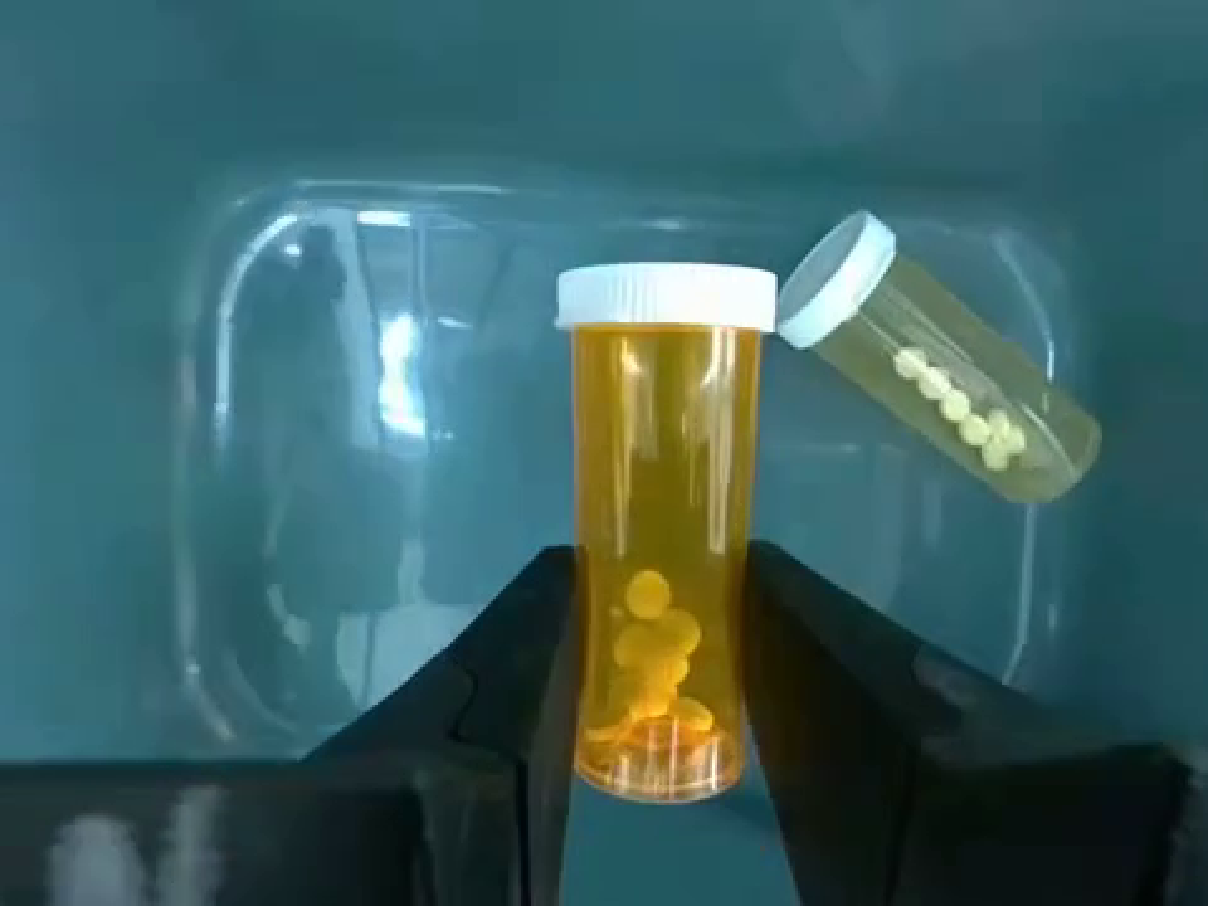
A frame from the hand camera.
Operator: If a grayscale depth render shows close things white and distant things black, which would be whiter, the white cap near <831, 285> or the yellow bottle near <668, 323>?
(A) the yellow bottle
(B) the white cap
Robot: (A) the yellow bottle
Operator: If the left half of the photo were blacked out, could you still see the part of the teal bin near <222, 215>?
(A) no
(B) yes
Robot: (A) no
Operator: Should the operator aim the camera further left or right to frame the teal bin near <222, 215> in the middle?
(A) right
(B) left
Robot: (B) left
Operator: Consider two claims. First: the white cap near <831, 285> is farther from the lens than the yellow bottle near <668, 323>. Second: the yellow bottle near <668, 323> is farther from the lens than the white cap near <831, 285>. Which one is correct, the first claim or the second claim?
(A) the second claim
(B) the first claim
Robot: (B) the first claim
